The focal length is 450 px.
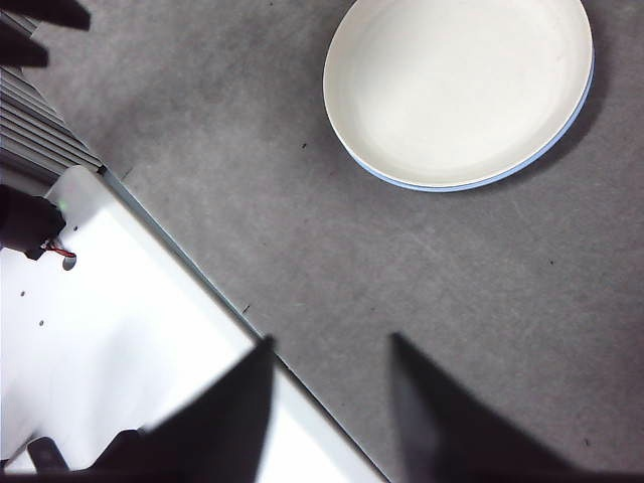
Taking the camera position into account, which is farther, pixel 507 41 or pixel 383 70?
pixel 383 70

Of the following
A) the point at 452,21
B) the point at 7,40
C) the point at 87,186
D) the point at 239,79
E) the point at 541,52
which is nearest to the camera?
the point at 7,40

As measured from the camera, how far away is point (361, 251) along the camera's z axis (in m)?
0.37

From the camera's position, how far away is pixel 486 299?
32.5 centimetres

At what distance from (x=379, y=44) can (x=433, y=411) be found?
1.283 feet

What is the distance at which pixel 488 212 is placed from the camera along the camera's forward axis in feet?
1.12

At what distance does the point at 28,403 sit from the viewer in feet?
1.47

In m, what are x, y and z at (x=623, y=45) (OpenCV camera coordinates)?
(0.221, -0.147, 0.342)

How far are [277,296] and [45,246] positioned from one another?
285mm

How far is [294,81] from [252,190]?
0.12 metres

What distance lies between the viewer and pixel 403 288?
0.35 meters

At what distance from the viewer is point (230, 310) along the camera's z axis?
40.2 cm

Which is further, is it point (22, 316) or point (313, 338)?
point (22, 316)

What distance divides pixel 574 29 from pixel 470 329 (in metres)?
0.23

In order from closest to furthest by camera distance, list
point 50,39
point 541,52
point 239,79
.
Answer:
point 541,52, point 239,79, point 50,39

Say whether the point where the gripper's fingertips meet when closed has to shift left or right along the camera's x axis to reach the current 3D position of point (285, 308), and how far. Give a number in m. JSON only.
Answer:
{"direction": "left", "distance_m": 0.039}

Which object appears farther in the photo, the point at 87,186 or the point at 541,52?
the point at 87,186

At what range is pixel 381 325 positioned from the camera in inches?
13.69

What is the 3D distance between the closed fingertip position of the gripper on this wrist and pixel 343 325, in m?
0.24

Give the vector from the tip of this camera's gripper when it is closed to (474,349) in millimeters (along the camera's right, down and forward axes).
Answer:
(100, 47, 196)

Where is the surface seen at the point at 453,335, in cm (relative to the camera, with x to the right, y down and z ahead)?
(8.9, 6.9, 32.7)

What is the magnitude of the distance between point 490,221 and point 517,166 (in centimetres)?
4.4

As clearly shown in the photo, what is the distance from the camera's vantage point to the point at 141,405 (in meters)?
0.40

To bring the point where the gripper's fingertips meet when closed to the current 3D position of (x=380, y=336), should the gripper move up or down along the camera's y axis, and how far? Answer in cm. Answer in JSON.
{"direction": "down", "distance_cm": 4.4}

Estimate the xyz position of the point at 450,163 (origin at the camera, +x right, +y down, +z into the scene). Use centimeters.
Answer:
(9.4, -6.0, 35.6)

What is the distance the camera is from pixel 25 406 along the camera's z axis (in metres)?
0.45

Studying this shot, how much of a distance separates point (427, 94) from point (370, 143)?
6.3 centimetres
